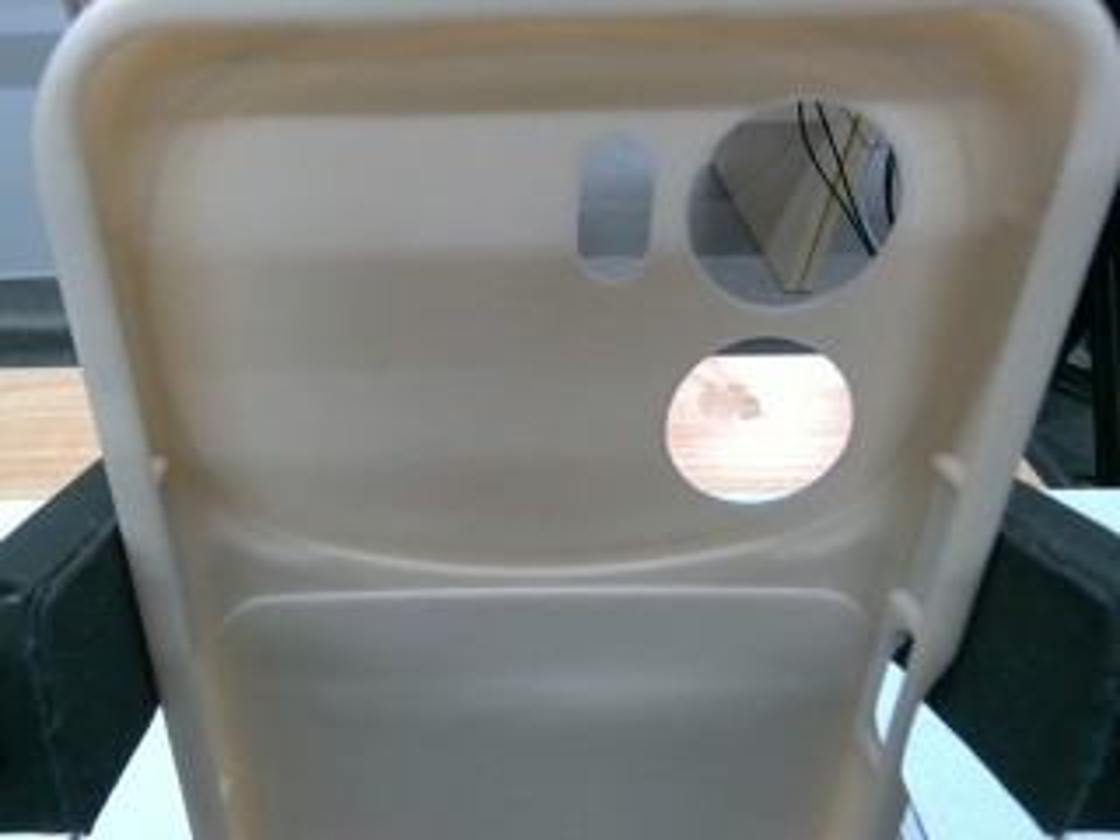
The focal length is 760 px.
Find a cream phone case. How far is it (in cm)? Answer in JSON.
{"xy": [561, 526], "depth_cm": 7.8}
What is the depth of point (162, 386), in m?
0.069
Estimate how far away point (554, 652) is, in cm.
8.2
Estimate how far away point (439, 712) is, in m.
0.084
